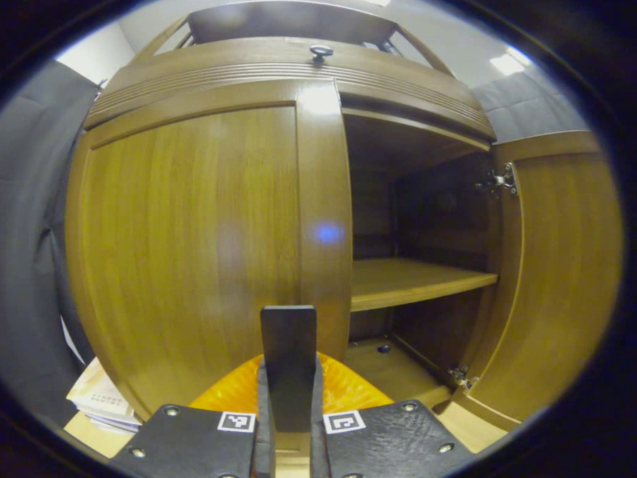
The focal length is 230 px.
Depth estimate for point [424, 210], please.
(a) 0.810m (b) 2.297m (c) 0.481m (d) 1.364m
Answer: (c)
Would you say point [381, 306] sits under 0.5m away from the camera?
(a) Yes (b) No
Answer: (a)
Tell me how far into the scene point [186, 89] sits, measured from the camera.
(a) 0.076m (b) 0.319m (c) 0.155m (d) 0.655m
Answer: (c)
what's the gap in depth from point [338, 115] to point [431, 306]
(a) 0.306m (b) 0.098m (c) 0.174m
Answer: (a)
